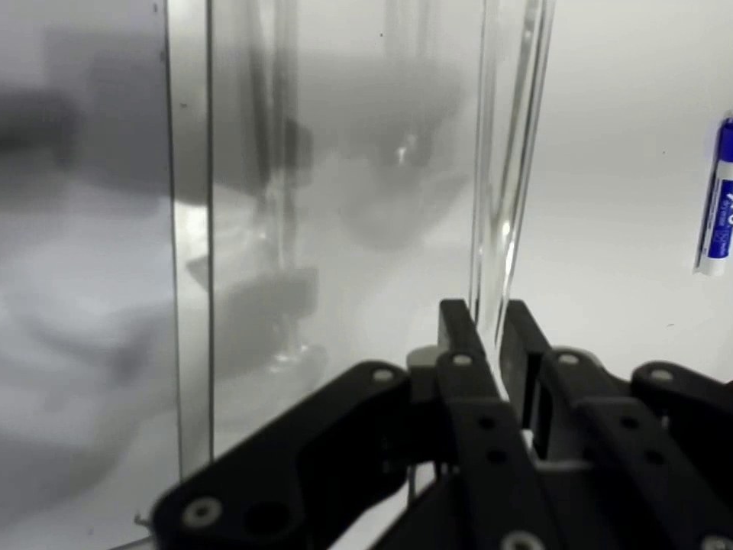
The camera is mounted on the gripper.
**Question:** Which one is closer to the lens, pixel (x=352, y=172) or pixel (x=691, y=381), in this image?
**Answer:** Pixel (x=691, y=381)

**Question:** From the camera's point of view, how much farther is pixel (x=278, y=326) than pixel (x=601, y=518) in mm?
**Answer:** About 152 mm

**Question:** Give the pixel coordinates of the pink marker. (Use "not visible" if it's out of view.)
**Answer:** not visible

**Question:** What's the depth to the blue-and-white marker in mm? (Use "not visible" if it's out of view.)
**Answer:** About 393 mm

